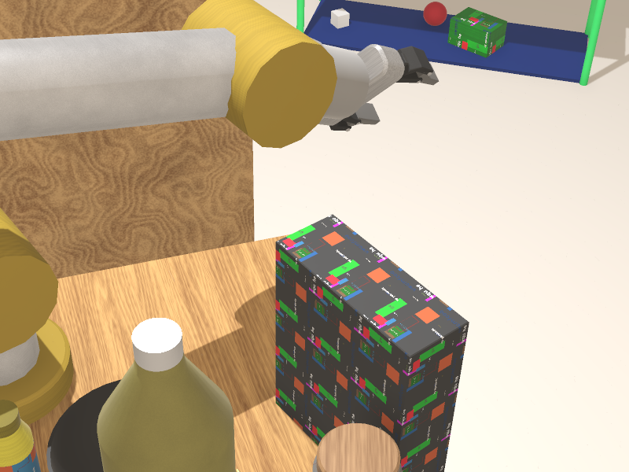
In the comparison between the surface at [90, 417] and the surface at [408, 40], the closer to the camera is the surface at [90, 417].
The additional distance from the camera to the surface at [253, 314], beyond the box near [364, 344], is 27.4cm.
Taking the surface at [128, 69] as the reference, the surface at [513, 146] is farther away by 166.0cm.
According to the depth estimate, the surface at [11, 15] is 123.1cm from the camera.
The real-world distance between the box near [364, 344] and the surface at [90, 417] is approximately 27.6cm.
